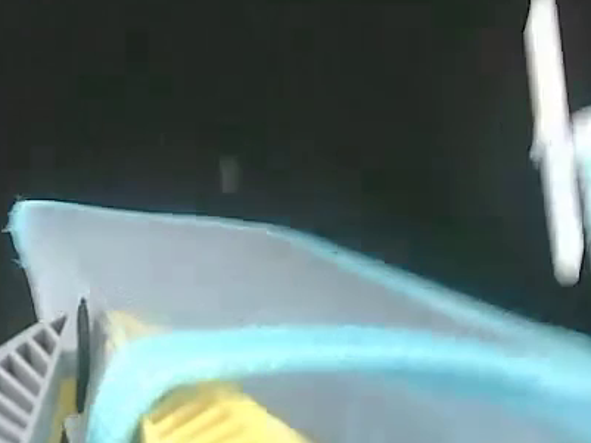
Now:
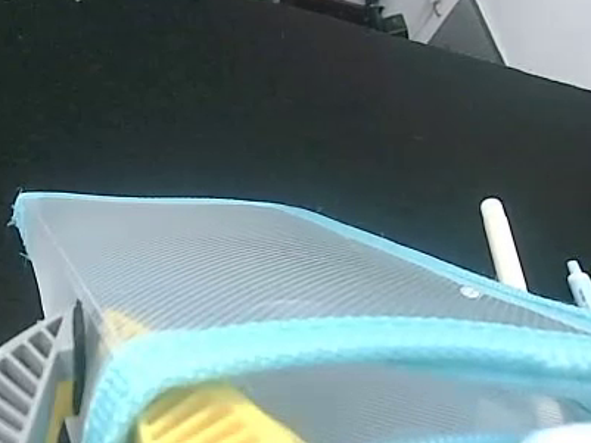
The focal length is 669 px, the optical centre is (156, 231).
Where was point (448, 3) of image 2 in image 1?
out of view
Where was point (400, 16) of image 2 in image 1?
out of view
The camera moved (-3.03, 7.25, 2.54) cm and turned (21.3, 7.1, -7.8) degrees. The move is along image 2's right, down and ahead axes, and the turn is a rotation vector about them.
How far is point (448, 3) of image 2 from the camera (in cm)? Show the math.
Match in image 1: out of view, so can't triangulate
Depth by eye ≈ 119.1 cm
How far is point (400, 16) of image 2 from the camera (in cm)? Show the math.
Match in image 1: out of view, so can't triangulate
Depth by eye ≈ 129.8 cm
